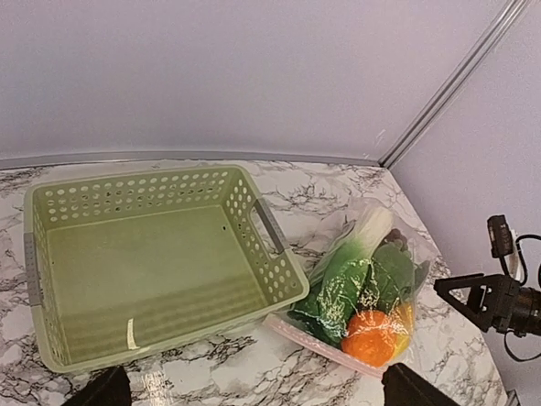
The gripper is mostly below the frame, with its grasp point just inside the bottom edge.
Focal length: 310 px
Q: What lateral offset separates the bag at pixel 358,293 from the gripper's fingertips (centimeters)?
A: 13.5 centimetres to the right
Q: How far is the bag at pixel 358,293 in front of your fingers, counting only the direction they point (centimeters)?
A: About 25.2 centimetres
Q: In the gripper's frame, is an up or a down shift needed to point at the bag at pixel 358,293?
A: Down
